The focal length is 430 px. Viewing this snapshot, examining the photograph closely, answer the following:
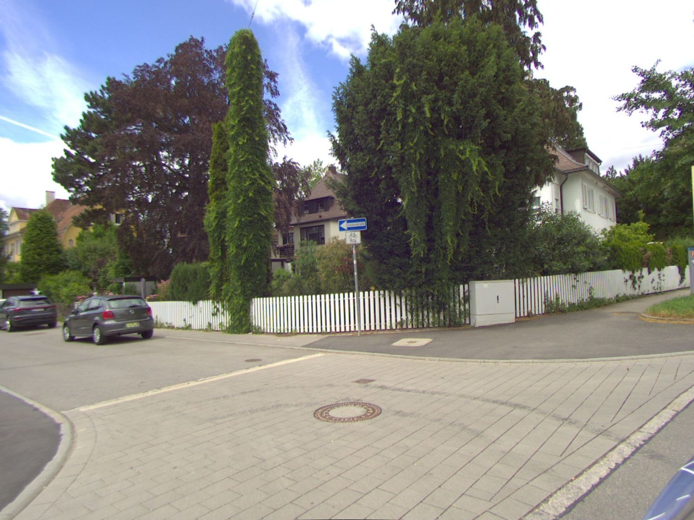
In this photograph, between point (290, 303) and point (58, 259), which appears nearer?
point (290, 303)

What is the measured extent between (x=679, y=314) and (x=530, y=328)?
369 centimetres

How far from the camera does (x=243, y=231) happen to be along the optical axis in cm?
1308

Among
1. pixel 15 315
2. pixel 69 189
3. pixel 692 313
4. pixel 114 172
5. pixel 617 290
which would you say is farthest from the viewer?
pixel 69 189

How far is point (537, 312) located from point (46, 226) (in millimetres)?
50328

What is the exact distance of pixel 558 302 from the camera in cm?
1221

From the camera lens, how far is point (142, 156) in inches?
1062

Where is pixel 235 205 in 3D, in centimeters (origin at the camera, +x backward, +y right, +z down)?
(-1307, -338, -161)

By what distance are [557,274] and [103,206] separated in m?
35.0

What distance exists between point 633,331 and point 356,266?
10.2 meters

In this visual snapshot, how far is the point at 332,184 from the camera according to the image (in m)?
11.5

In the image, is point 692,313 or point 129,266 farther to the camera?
point 129,266

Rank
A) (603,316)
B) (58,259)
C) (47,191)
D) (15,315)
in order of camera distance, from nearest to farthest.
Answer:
(603,316)
(15,315)
(58,259)
(47,191)

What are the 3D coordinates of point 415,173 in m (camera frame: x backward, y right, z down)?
(-9.92, 1.59, -1.93)

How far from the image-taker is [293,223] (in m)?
37.8

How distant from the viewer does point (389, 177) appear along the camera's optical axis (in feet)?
34.5

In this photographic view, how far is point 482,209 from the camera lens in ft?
36.7

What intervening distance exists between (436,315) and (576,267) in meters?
4.97

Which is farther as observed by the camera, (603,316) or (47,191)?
(47,191)

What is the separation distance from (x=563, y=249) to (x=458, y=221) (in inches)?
171

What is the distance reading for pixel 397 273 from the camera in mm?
11373

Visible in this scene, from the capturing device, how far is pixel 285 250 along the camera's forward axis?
40106 mm

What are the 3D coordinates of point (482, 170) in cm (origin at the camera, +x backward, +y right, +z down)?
(-1009, 320, -202)
